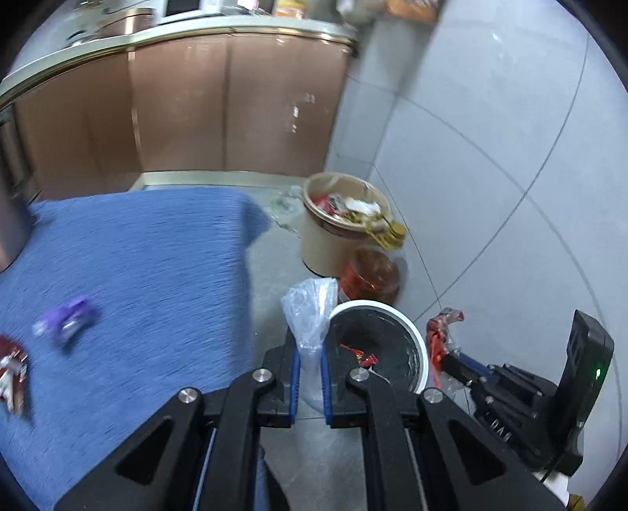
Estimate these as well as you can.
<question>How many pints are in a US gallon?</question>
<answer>There are eight pints in a US gallon.</answer>
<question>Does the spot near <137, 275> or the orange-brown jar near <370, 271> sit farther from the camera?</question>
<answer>The orange-brown jar.</answer>
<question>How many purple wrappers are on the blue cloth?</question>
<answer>There is one purple wrapper on the blue cloth.</answer>
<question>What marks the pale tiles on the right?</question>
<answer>The pale tiles are marked by thin, dark lines where they meet.</answer>
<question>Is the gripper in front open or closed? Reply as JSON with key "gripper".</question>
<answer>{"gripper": "closed"}</answer>
